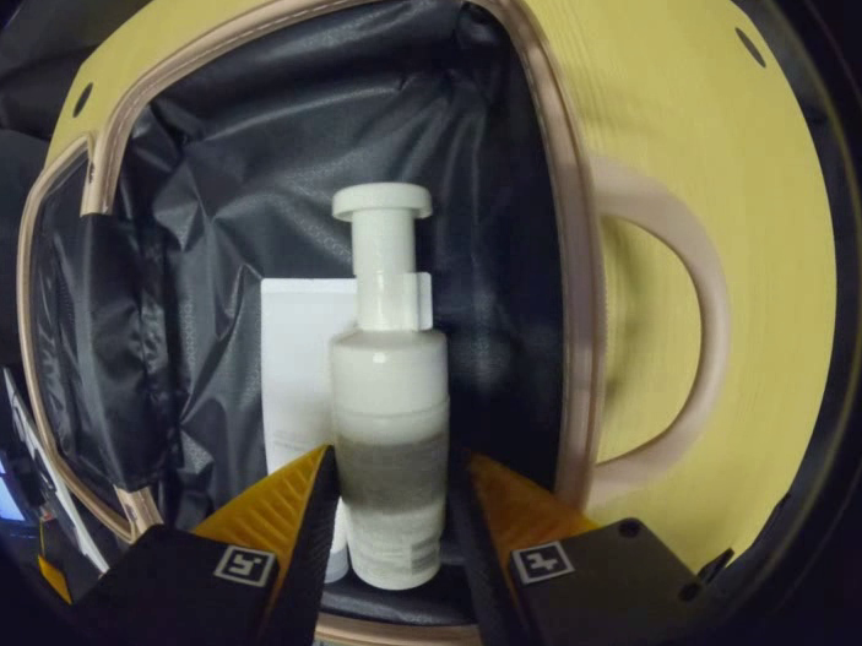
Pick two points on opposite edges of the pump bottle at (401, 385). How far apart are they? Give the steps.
True size ≈ 3.4 cm
Opposite edges: (330, 387), (448, 385)
Apparent size = √((448 − 330)² + (387 − 385)²) = 118 px
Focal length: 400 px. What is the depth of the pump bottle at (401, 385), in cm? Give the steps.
Distance from the camera = focal length × true size ÷ apparent size = 400 × 3.4 ÷ 118 = 11.5 cm
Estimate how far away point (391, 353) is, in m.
0.109
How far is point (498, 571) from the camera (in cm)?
6.6
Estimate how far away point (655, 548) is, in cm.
5.8
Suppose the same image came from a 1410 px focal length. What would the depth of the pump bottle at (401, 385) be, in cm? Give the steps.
Distance from the camera = focal length × true size ÷ apparent size = 1410 × 3.4 ÷ 118 = 40.6 cm
